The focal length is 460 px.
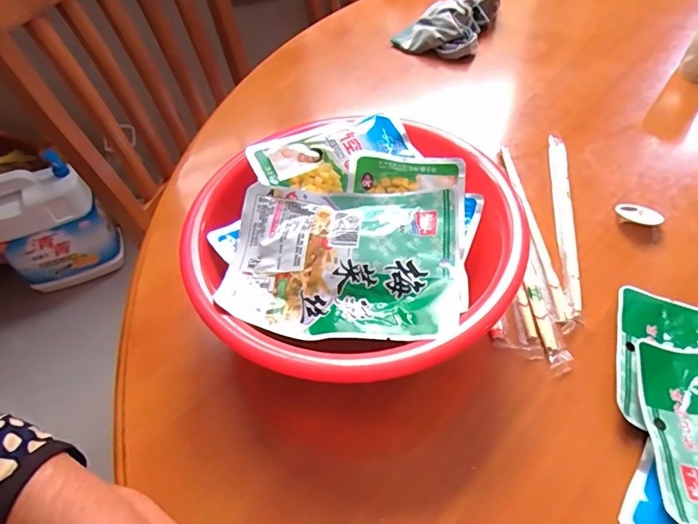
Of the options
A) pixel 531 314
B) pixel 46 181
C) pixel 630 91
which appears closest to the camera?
pixel 531 314

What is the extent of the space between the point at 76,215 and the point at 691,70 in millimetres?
1244

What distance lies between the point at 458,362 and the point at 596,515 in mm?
115

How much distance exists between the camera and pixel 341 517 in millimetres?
271

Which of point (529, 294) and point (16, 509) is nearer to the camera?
point (16, 509)

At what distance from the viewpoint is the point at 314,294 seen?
0.30m

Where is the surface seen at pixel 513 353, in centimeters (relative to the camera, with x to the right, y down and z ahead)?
(11.6, 6.4, 32.7)

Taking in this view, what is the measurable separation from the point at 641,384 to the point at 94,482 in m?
0.34

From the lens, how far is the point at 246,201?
1.091 feet

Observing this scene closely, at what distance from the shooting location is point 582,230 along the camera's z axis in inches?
15.48

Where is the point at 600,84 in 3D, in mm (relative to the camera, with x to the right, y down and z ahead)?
(291, -205, 534)

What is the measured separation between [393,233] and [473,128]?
240 millimetres

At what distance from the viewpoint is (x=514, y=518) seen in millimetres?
265

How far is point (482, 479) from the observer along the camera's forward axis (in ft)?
0.92

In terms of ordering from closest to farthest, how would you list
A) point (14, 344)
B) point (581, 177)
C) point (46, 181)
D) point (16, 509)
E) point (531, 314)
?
point (16, 509)
point (531, 314)
point (581, 177)
point (46, 181)
point (14, 344)

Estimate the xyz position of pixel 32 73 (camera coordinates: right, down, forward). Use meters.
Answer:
(-0.455, -0.271, 0.662)

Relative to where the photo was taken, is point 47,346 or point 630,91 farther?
point 47,346

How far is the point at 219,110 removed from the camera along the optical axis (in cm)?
55.1

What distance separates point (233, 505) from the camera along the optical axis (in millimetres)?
281

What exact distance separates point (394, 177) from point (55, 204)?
1079 mm

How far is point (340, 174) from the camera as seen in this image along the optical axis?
0.36m

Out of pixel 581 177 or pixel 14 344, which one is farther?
pixel 14 344

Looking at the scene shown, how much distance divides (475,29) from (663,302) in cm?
42.0
